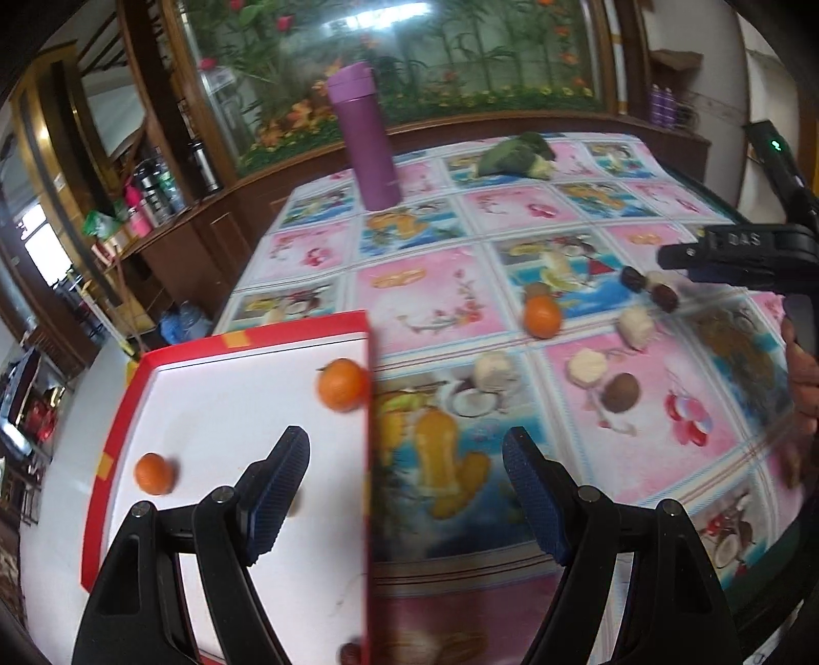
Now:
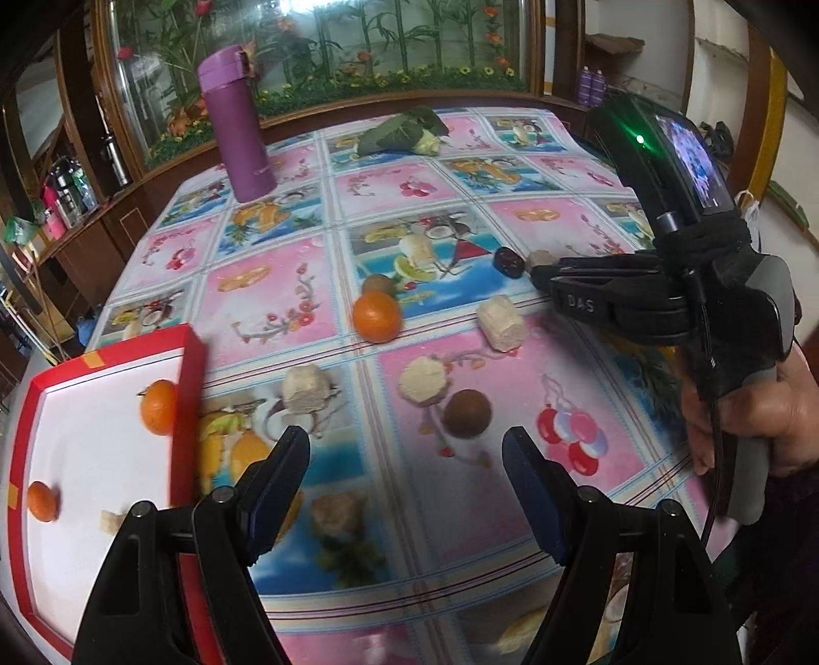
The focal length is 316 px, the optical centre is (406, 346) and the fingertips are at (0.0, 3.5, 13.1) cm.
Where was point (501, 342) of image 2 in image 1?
[638, 341]
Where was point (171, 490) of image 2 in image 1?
[367, 459]
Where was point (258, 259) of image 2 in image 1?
[409, 262]
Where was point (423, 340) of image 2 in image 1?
[577, 338]
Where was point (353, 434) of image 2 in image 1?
[533, 409]
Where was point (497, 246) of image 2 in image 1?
[620, 265]
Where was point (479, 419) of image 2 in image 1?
[633, 397]
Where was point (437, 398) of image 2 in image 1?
[597, 382]
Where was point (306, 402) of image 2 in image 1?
[498, 381]
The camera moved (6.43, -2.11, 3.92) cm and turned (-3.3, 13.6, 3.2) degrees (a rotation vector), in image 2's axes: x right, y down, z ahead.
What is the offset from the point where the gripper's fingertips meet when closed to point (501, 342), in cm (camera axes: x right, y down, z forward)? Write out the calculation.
In image 1: (638, 341)
Lens distortion: too large to triangulate
Depth ≈ 18.0 cm
Right of the camera ≈ 5.6 cm
Down from the camera ≈ -0.2 cm
Offset = (right, down, depth) - fingertips = (5.6, -0.2, 18.0) - (0.0, 3.5, 13.1) = (5.6, -3.7, 4.9) cm
Is that point where the fingertips would close? no
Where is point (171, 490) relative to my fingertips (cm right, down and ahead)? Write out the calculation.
In image 1: (367, 459)
Lens distortion: too large to triangulate
Depth ≈ 11.5 cm
Right of the camera ≈ -11.9 cm
Down from the camera ≈ 7.3 cm
Offset = (right, down, depth) - fingertips = (-11.9, 7.3, 11.5) - (0.0, 3.5, 13.1) = (-11.9, 3.8, -1.6) cm
Is that point where the fingertips would close? no
